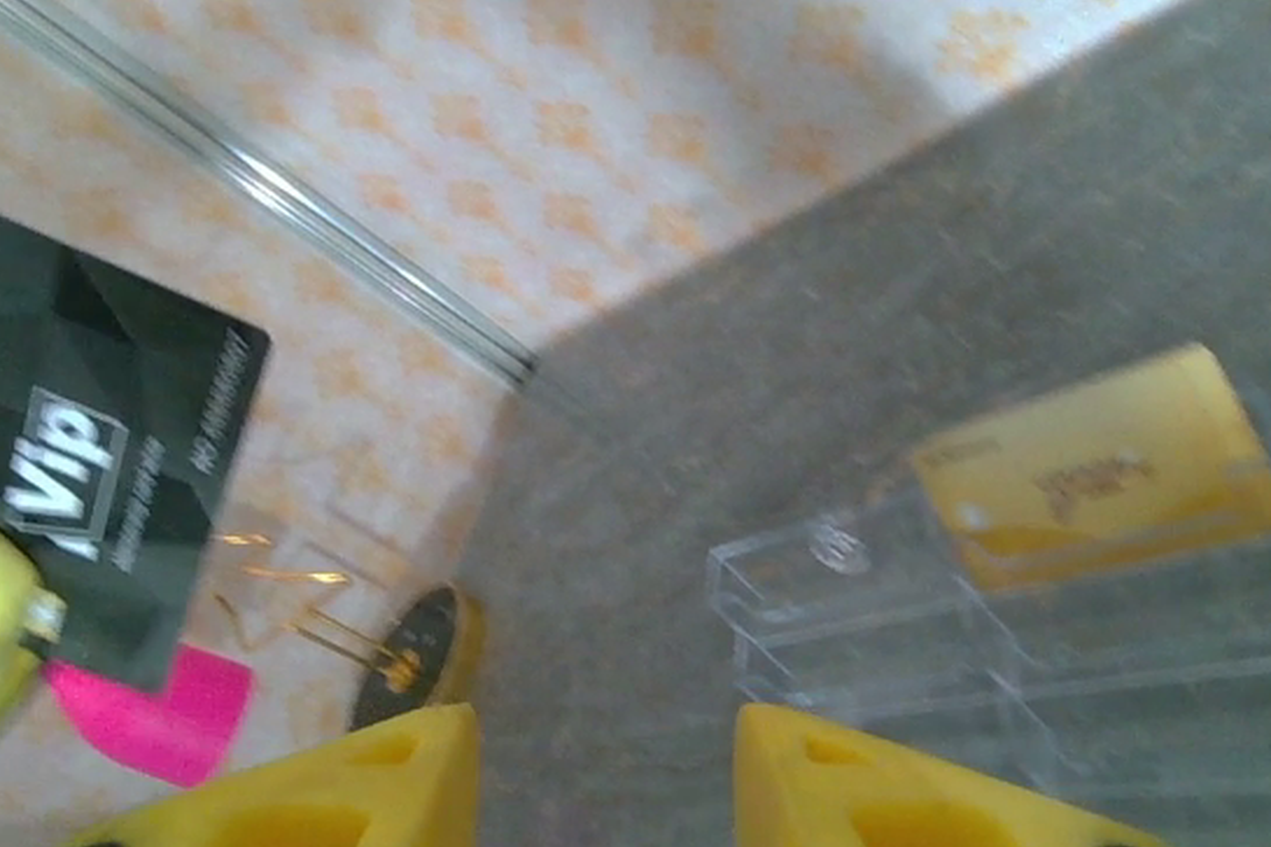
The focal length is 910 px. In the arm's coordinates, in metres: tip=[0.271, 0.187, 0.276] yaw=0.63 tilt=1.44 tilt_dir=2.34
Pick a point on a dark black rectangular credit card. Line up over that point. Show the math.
Dark black rectangular credit card: pixel (85, 437)
Going straight down, the gripper lands: below the image
Offset right in the image ≈ -0.071 m
Offset up in the image ≈ 0.066 m
Image right, in the arm's axes = (cos(yaw), sin(yaw)) = (cos(0.63), sin(0.63)) = (0.808, 0.589)
Image up, in the arm's axes = (-sin(yaw), cos(yaw)) = (-0.589, 0.808)
Move = offset right · image right + offset up · image up = -0.071 · (0.808, 0.589) + 0.066 · (-0.589, 0.808) = (-0.096, 0.012) m
Target = tip + move = (0.271, 0.187) + (-0.096, 0.012) = (0.175, 0.199) m
Length of the move = √((-0.096)² + 0.012²) = 0.097 m
Lined up before moving (within 0.02 m)? 0.097 ≥ 0.02, so no
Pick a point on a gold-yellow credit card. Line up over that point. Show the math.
Gold-yellow credit card: pixel (1099, 472)
Going straight down, the gripper lands: below the image
Offset right in the image ≈ 0.030 m
Offset up in the image ≈ 0.149 m
Image right, in the arm's axes = (cos(yaw), sin(yaw)) = (cos(0.63), sin(0.63)) = (0.808, 0.589)
Image up, in the arm's axes = (-sin(yaw), cos(yaw)) = (-0.589, 0.808)
Move = offset right · image right + offset up · image up = 0.030 · (0.808, 0.589) + 0.149 · (-0.589, 0.808) = (-0.064, 0.138) m
Target = tip + move = (0.271, 0.187) + (-0.064, 0.138) = (0.207, 0.325) m
Length of the move = √((-0.064)² + 0.138²) = 0.152 m
Lined up before moving (within 0.02 m)? 0.152 ≥ 0.02, so no
